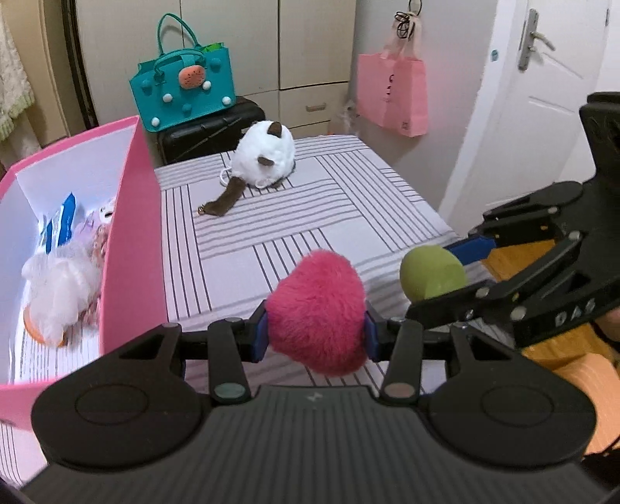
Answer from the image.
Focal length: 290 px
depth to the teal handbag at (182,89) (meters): 0.70
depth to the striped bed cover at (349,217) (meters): 0.32
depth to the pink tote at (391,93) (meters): 0.88
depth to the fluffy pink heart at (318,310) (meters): 0.13
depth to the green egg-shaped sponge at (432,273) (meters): 0.16
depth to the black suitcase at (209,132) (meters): 0.80
